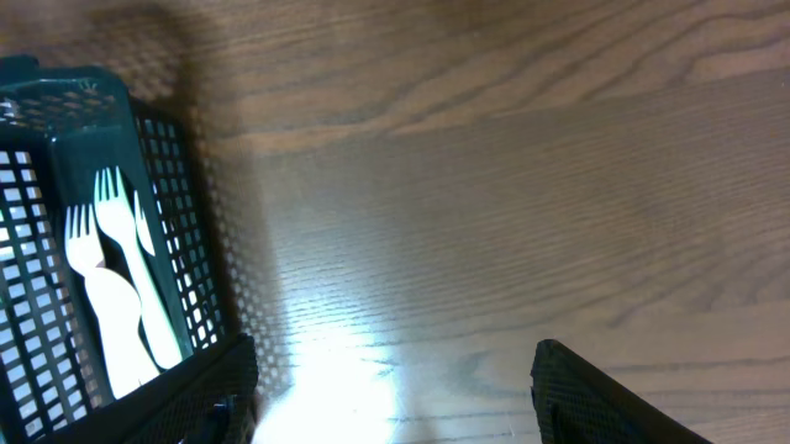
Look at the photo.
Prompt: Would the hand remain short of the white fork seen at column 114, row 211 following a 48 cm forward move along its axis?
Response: no

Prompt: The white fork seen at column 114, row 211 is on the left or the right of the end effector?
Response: left

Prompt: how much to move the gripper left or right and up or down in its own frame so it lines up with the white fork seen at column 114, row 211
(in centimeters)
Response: 20 cm to the left; 4 cm down

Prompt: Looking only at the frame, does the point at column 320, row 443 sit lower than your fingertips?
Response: yes

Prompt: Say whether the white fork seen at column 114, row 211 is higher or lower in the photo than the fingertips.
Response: higher

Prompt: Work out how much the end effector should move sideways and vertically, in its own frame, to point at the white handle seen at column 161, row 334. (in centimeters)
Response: 18 cm to the left; 13 cm down

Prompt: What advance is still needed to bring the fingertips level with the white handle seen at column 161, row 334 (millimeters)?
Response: roughly 166 mm

